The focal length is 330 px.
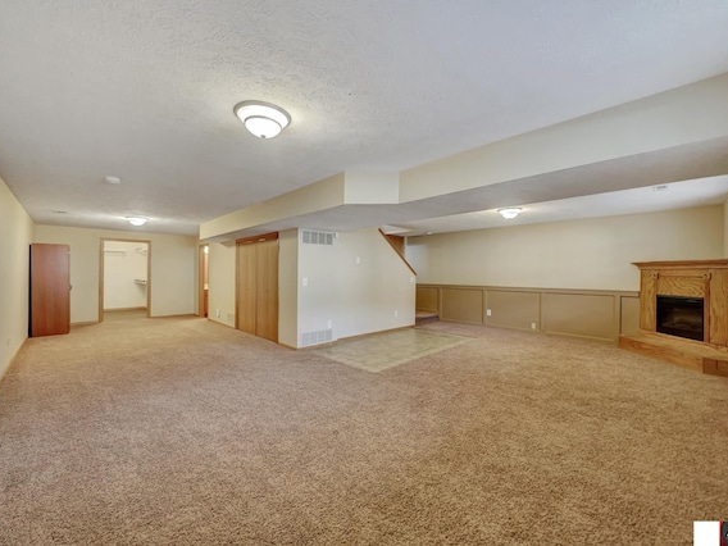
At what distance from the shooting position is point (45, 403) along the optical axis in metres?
3.33

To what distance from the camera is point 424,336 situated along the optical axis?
6609mm

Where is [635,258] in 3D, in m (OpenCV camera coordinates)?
(4.99, -0.27, 5.77)

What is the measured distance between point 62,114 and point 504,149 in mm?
3365

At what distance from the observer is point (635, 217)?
18.9 feet

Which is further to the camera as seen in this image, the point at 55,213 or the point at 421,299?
the point at 421,299

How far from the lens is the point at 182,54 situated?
1757 millimetres

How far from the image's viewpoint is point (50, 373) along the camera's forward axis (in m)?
4.28

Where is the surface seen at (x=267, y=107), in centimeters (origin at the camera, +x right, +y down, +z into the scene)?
(-64, -112, 223)

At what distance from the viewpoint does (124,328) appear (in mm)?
7521

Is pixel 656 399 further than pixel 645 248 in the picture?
No

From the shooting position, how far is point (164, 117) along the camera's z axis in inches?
96.4

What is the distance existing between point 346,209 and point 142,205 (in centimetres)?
367

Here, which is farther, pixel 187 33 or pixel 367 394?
pixel 367 394

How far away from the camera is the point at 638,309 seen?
5.61m

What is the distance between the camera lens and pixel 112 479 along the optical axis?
209 cm

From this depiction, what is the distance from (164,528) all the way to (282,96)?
8.25 feet

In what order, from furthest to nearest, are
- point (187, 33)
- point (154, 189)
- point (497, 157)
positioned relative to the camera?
point (154, 189)
point (497, 157)
point (187, 33)

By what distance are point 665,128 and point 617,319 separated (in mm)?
5133

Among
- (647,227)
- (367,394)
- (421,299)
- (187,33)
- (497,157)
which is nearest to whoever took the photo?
(187,33)

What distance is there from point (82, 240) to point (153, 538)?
8.98 m

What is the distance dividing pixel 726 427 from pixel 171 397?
5.08m

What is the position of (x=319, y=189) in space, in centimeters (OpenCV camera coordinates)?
(-52, -102, 401)
